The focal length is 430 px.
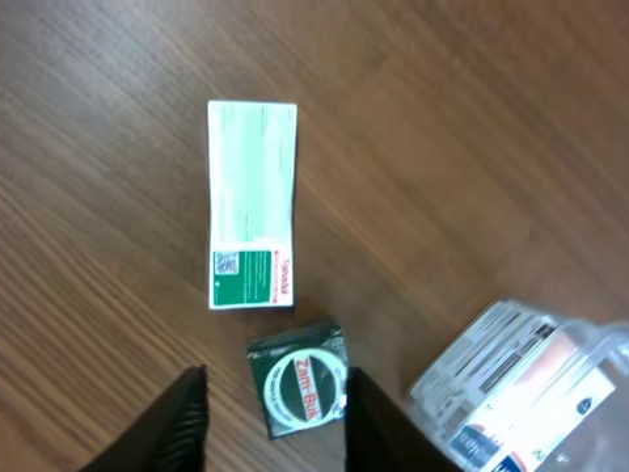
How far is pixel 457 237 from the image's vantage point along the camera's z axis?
30.9cm

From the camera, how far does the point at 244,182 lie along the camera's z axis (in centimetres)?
24.2

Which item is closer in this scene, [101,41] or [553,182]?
[101,41]

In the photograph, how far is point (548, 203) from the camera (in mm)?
322

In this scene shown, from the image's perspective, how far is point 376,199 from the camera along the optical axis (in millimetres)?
292

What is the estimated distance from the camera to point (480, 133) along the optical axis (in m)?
0.30

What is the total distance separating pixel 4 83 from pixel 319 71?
0.618 ft

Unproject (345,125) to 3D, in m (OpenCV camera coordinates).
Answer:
(0.019, -0.072, 0.280)

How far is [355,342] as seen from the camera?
0.30 metres

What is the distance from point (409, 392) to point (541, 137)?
0.673 feet

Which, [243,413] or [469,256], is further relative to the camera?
[469,256]

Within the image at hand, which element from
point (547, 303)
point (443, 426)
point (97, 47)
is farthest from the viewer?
point (547, 303)

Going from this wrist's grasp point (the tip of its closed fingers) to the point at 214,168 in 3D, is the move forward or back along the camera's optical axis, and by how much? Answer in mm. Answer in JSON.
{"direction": "forward", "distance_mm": 142}

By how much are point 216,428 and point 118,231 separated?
149mm

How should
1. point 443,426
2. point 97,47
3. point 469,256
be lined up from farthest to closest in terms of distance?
1. point 469,256
2. point 443,426
3. point 97,47

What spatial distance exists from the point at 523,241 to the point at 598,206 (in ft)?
0.21

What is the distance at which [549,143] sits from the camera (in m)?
0.32

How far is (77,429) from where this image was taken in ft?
0.87

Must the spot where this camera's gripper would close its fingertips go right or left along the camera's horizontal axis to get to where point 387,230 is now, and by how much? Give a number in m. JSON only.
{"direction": "right", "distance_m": 0.058}

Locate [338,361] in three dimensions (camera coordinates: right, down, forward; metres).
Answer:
(0.015, 0.079, 0.271)

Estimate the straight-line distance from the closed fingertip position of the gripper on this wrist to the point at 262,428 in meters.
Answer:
0.23

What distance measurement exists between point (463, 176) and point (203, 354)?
215mm

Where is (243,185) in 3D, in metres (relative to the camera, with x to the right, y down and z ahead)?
(-0.041, -0.029, 0.242)

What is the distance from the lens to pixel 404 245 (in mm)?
300

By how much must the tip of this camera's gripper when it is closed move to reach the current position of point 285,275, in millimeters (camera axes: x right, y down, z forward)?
(-9, -10, 161)

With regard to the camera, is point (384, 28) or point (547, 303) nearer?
point (384, 28)

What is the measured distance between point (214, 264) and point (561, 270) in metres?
0.26
